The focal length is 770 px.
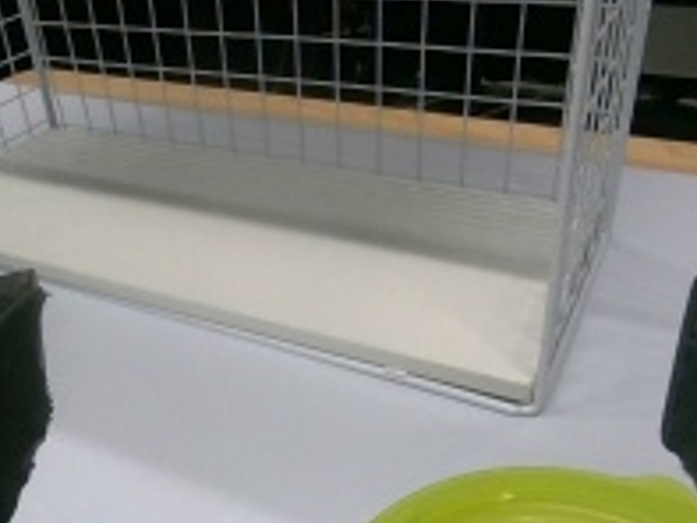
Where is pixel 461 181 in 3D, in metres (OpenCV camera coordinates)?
(0.066, -0.047, 0.469)

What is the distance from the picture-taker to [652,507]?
0.196 metres

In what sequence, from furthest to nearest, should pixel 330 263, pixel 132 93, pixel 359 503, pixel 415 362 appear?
pixel 132 93, pixel 330 263, pixel 415 362, pixel 359 503

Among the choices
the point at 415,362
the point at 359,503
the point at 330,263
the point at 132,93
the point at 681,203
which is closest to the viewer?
the point at 359,503

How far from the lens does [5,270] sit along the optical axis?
413mm

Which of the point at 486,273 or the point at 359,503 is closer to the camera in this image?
the point at 359,503

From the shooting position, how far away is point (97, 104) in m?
0.635

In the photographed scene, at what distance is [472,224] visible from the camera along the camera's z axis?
415 millimetres

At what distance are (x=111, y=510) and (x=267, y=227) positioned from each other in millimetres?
187

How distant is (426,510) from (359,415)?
0.121m

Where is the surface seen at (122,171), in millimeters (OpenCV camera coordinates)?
(-147, -58, 488)

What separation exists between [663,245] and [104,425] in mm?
298

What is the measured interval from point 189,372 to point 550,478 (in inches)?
7.21

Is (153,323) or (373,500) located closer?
(373,500)

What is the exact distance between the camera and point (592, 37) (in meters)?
0.233

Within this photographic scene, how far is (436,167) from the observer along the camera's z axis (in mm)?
505

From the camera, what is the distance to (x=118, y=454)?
0.298 meters

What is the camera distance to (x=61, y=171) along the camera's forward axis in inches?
19.36

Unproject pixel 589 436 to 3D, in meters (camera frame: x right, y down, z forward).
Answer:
(0.092, 0.068, 0.303)

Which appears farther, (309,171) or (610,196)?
(309,171)

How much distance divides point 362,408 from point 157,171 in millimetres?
242

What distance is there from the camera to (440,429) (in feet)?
1.006
